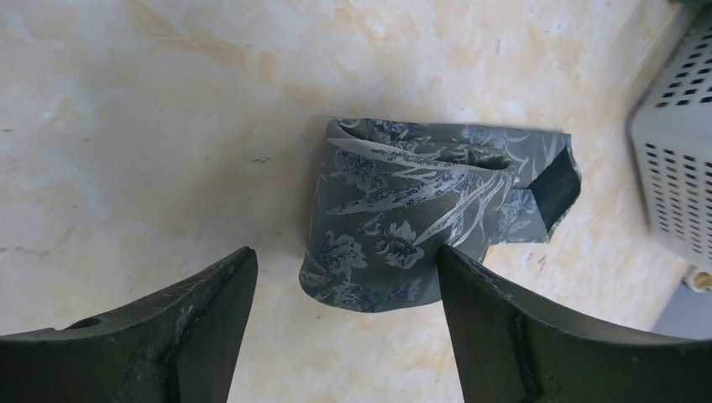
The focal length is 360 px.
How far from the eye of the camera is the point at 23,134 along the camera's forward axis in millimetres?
107

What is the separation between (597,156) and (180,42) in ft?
1.00

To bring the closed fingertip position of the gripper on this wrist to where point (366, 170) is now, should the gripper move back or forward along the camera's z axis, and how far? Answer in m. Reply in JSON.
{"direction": "back", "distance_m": 0.020}

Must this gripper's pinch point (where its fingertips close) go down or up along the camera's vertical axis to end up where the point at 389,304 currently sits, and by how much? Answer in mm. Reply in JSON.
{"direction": "down", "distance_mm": 20}

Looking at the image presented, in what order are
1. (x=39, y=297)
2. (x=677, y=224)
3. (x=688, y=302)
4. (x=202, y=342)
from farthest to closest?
(x=688, y=302) → (x=677, y=224) → (x=39, y=297) → (x=202, y=342)

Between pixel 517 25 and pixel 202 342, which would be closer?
pixel 202 342

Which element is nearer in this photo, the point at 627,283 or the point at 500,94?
the point at 500,94

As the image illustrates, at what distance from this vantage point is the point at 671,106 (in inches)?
10.56

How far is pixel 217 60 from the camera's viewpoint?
0.13 meters

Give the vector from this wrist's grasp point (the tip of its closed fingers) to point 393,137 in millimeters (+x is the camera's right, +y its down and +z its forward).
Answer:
(21, -51, 16)

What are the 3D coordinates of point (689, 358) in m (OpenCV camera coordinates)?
(0.040, 0.018, 0.043)

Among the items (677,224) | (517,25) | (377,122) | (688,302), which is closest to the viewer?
(377,122)

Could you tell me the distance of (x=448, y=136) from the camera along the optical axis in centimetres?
18.7

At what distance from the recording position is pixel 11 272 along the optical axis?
4.49 inches

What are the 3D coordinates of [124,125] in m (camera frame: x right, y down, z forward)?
(-0.077, -0.026, 0.119)

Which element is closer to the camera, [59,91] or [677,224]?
[59,91]

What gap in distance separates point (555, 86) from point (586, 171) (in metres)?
0.09

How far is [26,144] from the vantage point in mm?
108

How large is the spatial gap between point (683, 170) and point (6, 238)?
1.301 feet

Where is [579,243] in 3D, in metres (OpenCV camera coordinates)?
(0.195, 0.034, 0.315)

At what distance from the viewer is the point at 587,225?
0.31 m

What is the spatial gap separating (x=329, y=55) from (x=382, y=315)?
141 millimetres

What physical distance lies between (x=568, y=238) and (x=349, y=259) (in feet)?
0.80

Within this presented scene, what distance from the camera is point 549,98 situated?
23.6 centimetres

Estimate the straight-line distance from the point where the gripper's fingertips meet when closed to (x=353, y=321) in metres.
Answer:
0.07

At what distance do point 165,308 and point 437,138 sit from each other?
5.58 inches

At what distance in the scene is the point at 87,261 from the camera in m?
0.12
